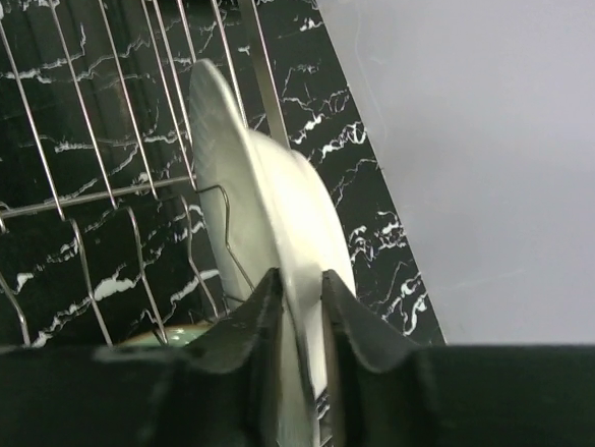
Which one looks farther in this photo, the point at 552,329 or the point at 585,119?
the point at 552,329

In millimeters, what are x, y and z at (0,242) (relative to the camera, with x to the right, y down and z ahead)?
(-180, 12, 244)

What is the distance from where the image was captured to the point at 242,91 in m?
0.375

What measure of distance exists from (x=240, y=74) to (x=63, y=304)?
0.800 ft

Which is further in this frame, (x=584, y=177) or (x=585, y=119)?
(x=584, y=177)

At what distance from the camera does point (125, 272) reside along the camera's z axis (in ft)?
0.957

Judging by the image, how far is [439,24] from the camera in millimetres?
382

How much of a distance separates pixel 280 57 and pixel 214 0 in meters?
0.085

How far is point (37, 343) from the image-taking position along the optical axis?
0.252m

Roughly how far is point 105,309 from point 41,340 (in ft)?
0.136

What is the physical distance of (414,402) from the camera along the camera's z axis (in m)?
0.033

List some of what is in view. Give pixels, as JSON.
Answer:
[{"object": "large white plate", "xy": [247, 170]}]

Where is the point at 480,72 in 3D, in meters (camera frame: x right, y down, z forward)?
(0.178, -0.146, 0.380)

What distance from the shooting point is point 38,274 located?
10.06 inches

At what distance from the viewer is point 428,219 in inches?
19.99

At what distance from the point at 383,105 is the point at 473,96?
0.105 meters

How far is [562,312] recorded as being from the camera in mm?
448
